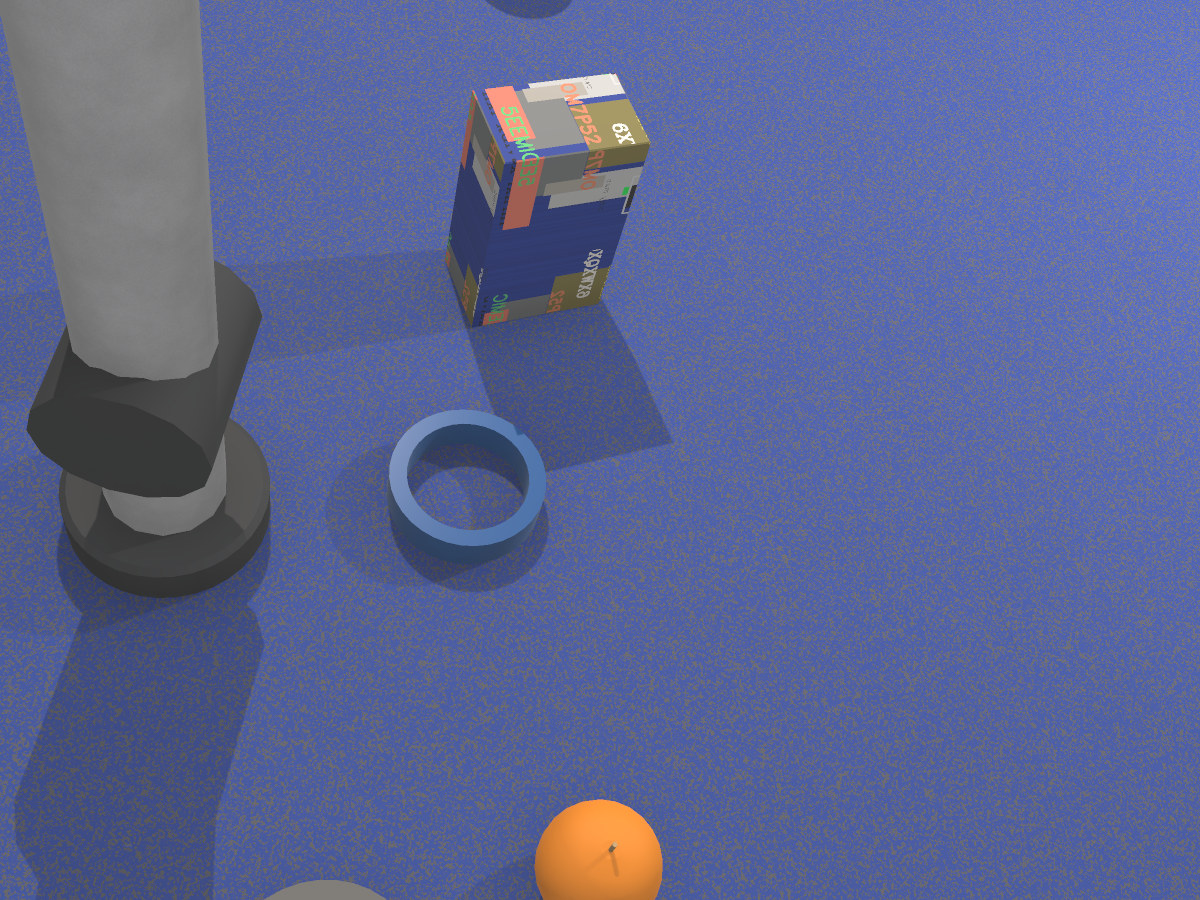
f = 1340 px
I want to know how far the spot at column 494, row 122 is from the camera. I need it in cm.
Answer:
80.0
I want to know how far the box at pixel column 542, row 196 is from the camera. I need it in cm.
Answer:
82.4
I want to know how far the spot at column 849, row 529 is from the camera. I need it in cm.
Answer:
89.6
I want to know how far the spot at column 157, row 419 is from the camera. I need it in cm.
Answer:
62.6
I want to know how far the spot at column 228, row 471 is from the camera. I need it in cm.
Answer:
78.8
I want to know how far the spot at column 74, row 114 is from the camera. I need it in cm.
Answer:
48.5
